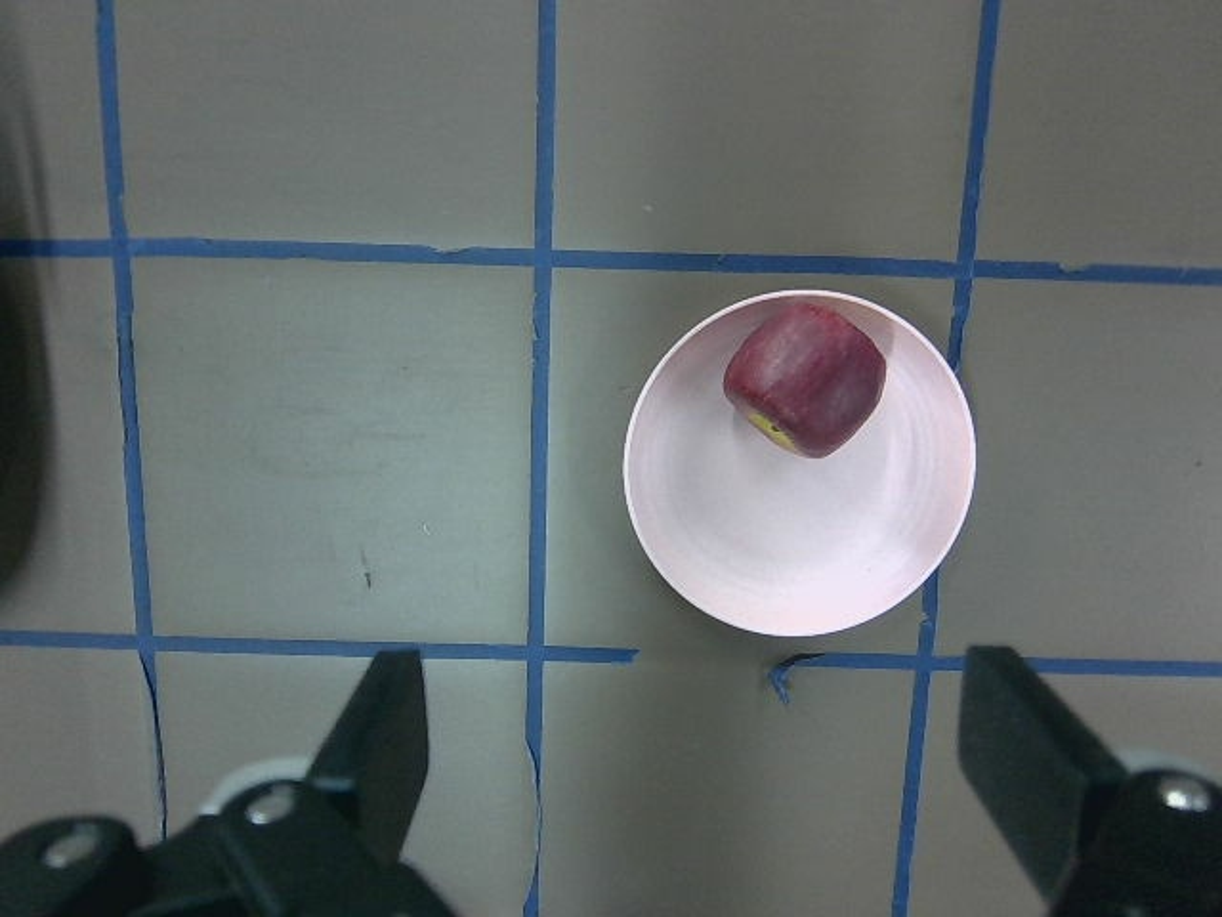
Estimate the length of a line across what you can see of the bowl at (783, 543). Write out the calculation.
True span ≈ 19.5 cm
Edge pixels: (623, 463), (974, 463)
Apparent span = 974 - 623 = 351 px
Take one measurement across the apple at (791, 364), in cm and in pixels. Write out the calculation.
True span ≈ 7.1 cm
Edge pixels: (753, 332), (862, 423)
Apparent span = √((862 - 753)² + (423 - 332)²) = 142 px
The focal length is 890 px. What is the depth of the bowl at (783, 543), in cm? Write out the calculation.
Depth = focal length × true span / apparent span = 890 × 19.5 / 351 = 49.4 cm
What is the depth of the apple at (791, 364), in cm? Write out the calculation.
Depth = focal length × true span / apparent span = 890 × 7.1 / 142 = 44.5 cm
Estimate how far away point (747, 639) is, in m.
0.542
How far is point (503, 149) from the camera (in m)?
0.488
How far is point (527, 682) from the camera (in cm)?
54.7
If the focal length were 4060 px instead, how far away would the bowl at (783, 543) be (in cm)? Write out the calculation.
Depth = focal length × true span / apparent span = 4060 × 19.5 / 351 = 225.6 cm
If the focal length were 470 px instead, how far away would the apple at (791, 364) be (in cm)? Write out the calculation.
Depth = focal length × true span / apparent span = 470 × 7.1 / 142 = 23.5 cm
